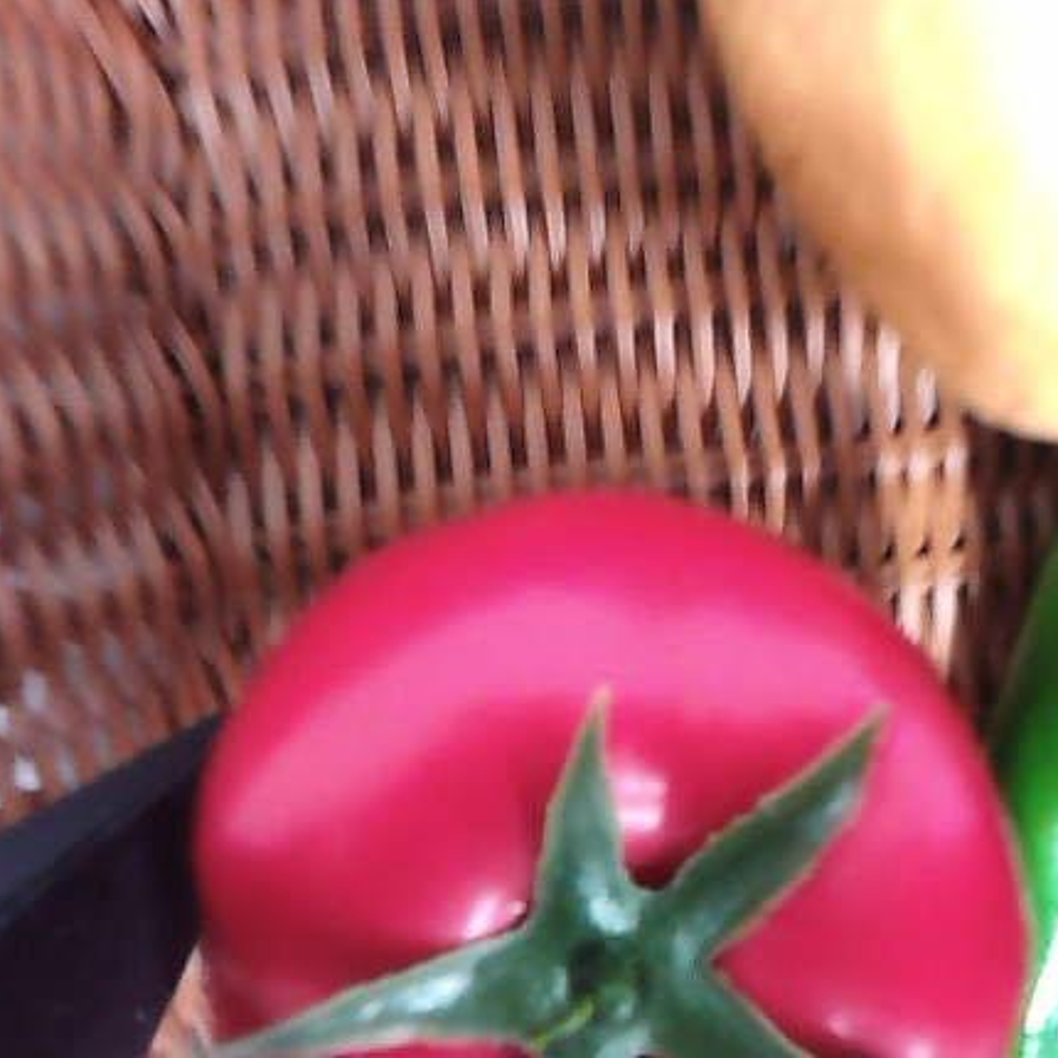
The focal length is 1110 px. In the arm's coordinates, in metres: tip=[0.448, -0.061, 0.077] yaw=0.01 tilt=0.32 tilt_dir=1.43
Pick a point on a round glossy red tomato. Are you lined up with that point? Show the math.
Round glossy red tomato: pixel (594, 798)
Spot straight below the gripper: (672, 737)
Gap right in the picture ≈ -0.008 m
Gap up in the picture ≈ 0.004 m
Picture right, in the arm's axes = (cos(yaw), sin(yaw)) = (cos(0.01), sin(0.01)) = (1.000, 0.010)
Picture up, in the arm's axes = (-sin(yaw), cos(yaw)) = (-0.010, 1.000)
Move = gap right × picture right + gap up × picture up = -0.008 × (1.000, 0.010) + 0.004 × (-0.010, 1.000) = (-0.008, 0.004) m
Target = tip + move = (0.448, -0.061) + (-0.008, 0.004) = (0.440, -0.057) m
Length of the move = √((-0.008)² + 0.004²) = 0.009 m
Lined up (within 0.02 m)? 0.009 < 0.02, so yes
